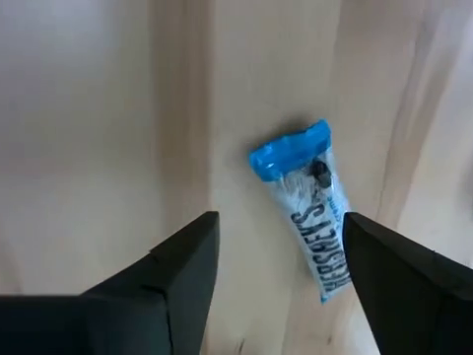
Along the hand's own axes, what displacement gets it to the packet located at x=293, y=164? 0.2 centimetres right, then 1.7 centimetres up, then 1.9 centimetres forward
